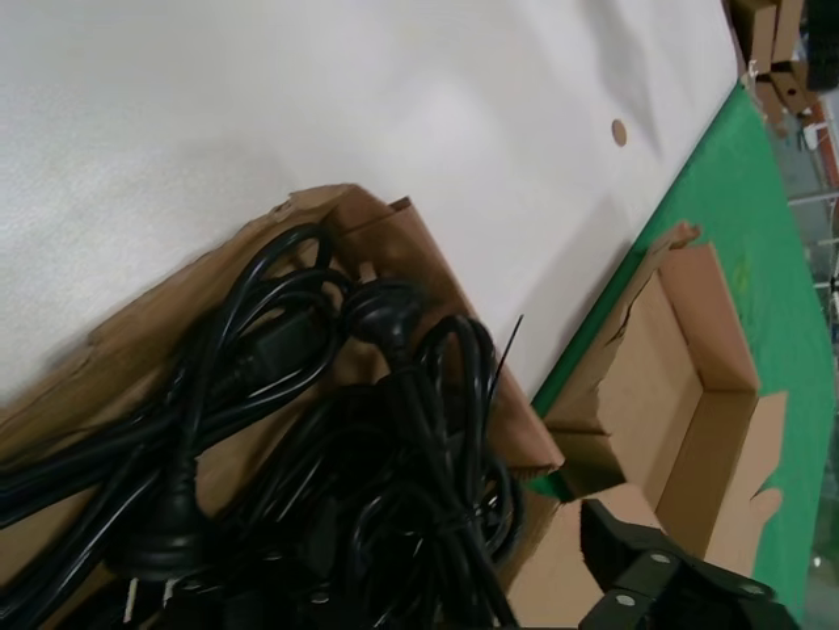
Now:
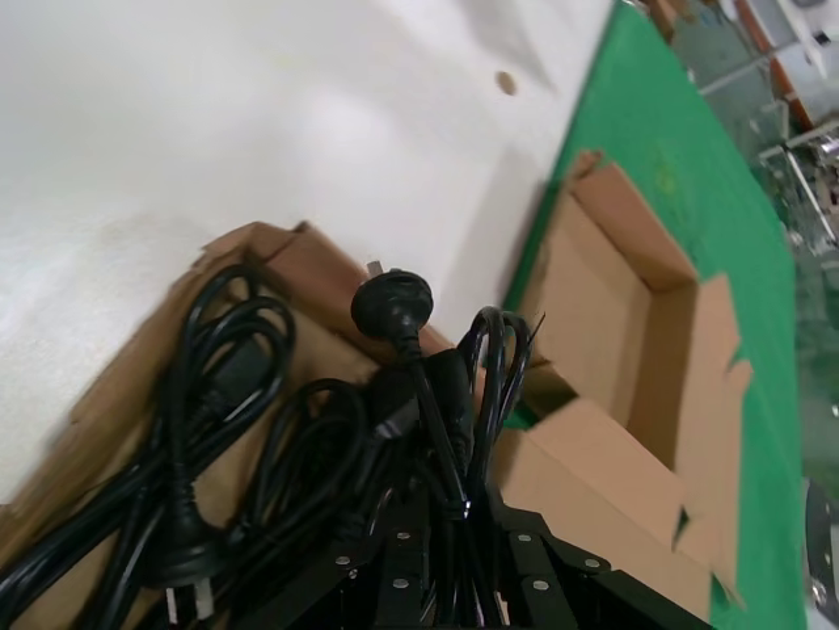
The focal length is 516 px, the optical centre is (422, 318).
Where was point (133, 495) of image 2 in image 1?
[126, 450]
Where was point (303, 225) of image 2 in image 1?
[404, 202]
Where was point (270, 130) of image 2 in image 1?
[384, 99]
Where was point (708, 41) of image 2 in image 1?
[783, 161]
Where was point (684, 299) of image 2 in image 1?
[739, 407]
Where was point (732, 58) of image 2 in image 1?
[801, 185]
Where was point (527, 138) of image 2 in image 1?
[625, 193]
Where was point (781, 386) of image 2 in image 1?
[801, 526]
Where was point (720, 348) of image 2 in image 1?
[757, 468]
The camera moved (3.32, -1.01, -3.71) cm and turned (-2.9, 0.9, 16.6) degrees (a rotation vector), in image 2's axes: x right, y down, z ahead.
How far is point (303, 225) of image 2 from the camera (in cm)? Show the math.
In image 1: (404, 202)
Lens distortion: small
Corrected for the turn = (404, 202) rotated by (2.9, -0.9, -16.6) degrees = (359, 186)
Shift in x = 359 - 303 = 56 px
Pixels from centre = 359 - 422 = -63 px
Depth = (focal length * move right - pixels from centre * move ahead) / shift = (516 * 3.32 - (-63) * (-3.71)) / 56 = (1713.12 - 233.73) / 56 = 1479.39 / 56 = 26.4 cm
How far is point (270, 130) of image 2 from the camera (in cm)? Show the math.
In image 1: (384, 99)
Lens distortion: small
Corrected for the turn = (384, 99) rotated by (2.9, -0.9, -16.6) degrees = (309, 89)
Shift in y = 89 - 130 = -41 px
Pixels from centre = 89 - 318 = -229 px
Depth = (focal length * move down - pixels from centre * move ahead) / shift = (516 * (-1.01) - (-229) * (-3.71)) / (-41) = (-521.16 - 849.59) / (-41) = -1370.75 / (-41) = 33.4 cm
